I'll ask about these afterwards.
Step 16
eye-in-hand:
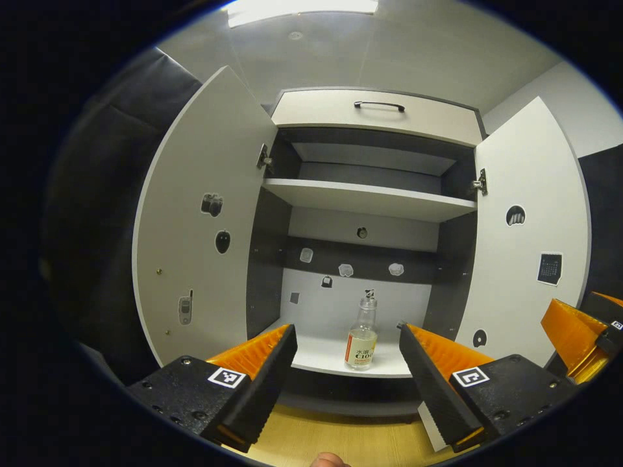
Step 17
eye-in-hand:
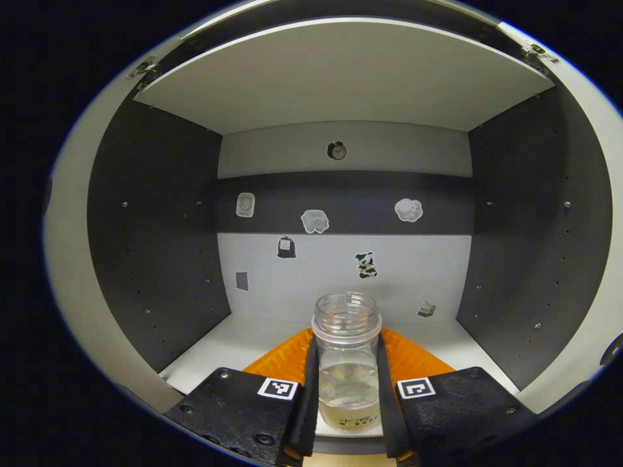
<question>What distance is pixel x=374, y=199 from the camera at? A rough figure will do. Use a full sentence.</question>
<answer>The photo places pixel x=374, y=199 at a depth of 13in.</answer>
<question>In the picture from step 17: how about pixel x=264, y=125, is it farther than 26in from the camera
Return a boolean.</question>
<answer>false</answer>
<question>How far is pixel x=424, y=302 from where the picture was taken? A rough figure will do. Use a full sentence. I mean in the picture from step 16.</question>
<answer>Seen from the camera, pixel x=424, y=302 lies at a depth of 22in.</answer>
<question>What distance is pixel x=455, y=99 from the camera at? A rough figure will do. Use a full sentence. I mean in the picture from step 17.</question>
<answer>The camera sees pixel x=455, y=99 at a depth of 7in.</answer>
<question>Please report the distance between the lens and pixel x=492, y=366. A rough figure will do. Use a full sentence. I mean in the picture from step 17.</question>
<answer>The camera depth at pixel x=492, y=366 is 6in.</answer>
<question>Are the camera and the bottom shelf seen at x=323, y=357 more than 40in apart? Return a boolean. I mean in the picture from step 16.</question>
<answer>false</answer>
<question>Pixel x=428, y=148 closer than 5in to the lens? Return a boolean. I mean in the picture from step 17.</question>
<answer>false</answer>
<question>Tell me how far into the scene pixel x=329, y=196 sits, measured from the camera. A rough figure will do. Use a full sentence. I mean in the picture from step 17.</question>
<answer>Relative to the camera, pixel x=329, y=196 sits at a depth of 13in.</answer>
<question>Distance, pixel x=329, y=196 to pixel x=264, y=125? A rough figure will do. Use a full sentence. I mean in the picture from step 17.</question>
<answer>Pixel x=264, y=125 lies at a distance from pixel x=329, y=196 of about 8in.</answer>
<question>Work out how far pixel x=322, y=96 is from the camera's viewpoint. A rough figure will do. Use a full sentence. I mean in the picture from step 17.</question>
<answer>Looking through the camera, pixel x=322, y=96 is about 9in away.</answer>
